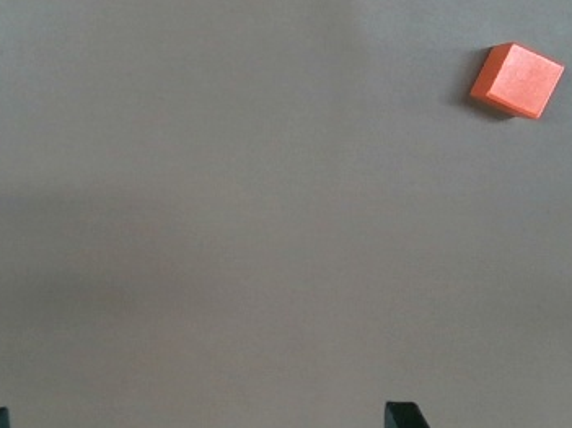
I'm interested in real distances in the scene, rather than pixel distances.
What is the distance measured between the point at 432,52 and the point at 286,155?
0.524 ft

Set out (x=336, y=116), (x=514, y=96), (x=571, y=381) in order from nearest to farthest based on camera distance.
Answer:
(x=514, y=96)
(x=336, y=116)
(x=571, y=381)

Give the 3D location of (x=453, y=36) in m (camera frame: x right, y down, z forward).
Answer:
(0.148, -0.158, 0.564)

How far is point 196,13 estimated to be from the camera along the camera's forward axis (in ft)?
1.815

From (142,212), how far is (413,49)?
0.289m

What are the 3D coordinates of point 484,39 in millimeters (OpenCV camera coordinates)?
(176, -156, 566)

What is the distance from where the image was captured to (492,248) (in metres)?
0.604

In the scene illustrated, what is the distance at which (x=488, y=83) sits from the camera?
0.538 m

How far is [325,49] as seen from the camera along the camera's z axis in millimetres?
563

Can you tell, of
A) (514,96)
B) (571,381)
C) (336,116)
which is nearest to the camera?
(514,96)

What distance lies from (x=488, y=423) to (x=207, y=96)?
0.416 meters

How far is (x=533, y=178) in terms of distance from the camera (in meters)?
0.592

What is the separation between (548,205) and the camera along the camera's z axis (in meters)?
0.597

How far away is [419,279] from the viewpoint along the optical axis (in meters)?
0.608

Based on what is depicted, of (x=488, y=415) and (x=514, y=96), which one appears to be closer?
(x=514, y=96)

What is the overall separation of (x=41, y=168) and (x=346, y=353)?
0.339 metres

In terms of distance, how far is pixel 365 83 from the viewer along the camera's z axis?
57.0cm

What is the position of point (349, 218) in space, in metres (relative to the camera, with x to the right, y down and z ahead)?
(0.058, 0.004, 0.595)

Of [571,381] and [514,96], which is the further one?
[571,381]

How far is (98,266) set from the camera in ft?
1.957

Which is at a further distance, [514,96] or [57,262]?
[57,262]

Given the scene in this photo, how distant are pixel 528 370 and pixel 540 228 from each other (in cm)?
13.9

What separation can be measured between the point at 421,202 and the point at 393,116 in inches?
3.31
